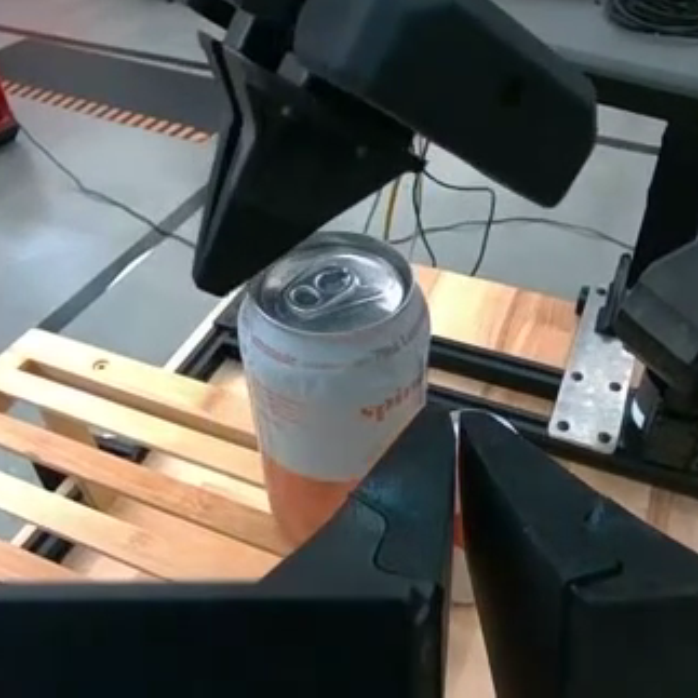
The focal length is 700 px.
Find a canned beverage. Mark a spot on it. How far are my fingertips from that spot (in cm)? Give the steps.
Where the fingertips would meet: pixel (455, 437), depth ≈ 11.0 cm
Canned beverage: pixel (333, 310), depth ≈ 21.9 cm
Ahead = object depth − fingertip depth = 21.9 − 11.0 = 10.9 cm
Right of the fingertips ≈ -2.8 cm
Down from the fingertips ≈ -2.1 cm
Straight-line distance = √(ahead² + right² + down²) = √(10.9² + (-2.8)² + (-2.1)²) = 11.4 cm
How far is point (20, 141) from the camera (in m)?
2.669
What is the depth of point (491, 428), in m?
0.095
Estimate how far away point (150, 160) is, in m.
2.562
